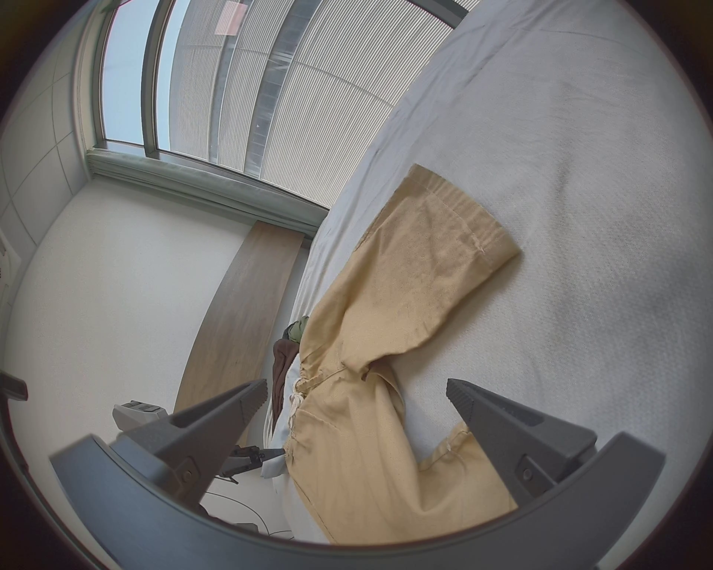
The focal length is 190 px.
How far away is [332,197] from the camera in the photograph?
1.243 m

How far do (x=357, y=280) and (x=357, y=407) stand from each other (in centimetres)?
18.6

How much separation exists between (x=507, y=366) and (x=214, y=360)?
3.774 ft

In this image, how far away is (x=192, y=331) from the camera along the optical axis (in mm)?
854

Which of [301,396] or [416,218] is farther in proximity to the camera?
[301,396]

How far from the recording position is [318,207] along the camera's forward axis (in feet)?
4.173

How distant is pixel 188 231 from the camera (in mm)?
1092

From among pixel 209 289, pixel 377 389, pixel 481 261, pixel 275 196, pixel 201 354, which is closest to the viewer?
pixel 481 261

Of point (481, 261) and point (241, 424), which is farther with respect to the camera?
point (481, 261)

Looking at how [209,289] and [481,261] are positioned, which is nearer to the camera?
[481,261]

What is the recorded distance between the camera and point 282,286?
1.174m

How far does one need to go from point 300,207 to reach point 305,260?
0.385 m

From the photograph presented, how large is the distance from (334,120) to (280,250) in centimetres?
89.3

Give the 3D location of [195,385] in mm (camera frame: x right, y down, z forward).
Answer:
(-803, 502, 718)

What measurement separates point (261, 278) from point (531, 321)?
126.8cm

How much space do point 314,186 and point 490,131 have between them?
125.6 cm

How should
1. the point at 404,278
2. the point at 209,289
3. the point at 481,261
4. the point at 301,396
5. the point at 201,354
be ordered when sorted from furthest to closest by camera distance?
the point at 209,289, the point at 201,354, the point at 301,396, the point at 404,278, the point at 481,261

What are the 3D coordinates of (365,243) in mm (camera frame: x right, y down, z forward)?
(16, -70, 316)

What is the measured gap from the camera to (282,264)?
49.12 inches

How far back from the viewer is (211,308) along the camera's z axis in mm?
935

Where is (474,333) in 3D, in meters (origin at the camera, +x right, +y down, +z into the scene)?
(0.079, 0.032, 0.114)

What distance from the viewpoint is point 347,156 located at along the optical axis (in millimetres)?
1032

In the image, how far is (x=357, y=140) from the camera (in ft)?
3.102
